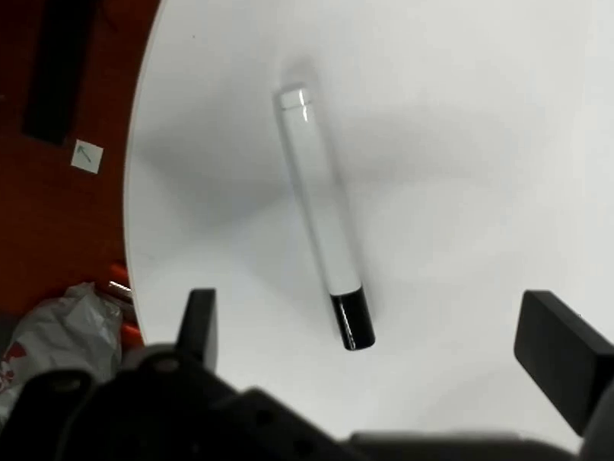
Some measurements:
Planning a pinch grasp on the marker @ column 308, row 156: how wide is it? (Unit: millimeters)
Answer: 19 millimeters
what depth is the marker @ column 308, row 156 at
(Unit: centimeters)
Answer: 26.6 centimeters
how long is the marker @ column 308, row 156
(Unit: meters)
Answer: 0.133 meters
